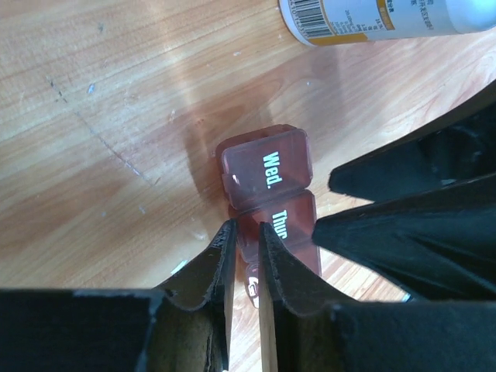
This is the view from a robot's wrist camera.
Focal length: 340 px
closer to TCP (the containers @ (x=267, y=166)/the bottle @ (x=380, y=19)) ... containers
